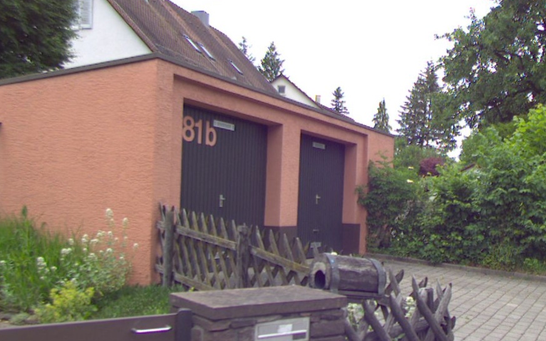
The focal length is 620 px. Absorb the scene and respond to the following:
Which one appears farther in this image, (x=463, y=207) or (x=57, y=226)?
(x=463, y=207)

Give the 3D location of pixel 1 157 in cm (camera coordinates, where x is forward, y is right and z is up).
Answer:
(844, -342, 13)

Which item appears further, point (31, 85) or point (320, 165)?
point (320, 165)

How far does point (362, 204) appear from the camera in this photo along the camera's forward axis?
40.7 ft

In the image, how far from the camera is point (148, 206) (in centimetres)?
713

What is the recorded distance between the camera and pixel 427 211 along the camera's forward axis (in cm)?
1219

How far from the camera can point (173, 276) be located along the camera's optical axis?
22.0 feet

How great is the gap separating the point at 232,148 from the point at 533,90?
53.5 feet

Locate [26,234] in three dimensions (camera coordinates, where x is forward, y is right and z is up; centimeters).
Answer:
(758, -283, -73)

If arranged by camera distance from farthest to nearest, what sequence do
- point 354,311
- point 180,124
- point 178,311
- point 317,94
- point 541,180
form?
point 317,94, point 541,180, point 180,124, point 354,311, point 178,311

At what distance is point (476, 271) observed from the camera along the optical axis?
1063cm

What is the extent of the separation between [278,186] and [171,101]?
9.33ft

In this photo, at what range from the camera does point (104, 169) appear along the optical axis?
7497mm

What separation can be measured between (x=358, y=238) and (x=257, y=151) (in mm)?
3677

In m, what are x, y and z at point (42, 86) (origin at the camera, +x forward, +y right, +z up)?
(8.10, -2.78, 0.97)

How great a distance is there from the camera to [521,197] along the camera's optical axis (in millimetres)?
10576

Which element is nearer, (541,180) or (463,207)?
(541,180)

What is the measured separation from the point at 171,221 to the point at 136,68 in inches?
71.2

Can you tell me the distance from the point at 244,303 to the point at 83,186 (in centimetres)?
343

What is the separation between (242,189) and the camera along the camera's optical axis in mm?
9111

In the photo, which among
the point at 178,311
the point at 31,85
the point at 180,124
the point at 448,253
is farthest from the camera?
the point at 448,253

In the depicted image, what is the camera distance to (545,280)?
1010cm

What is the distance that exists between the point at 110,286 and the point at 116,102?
2.03m
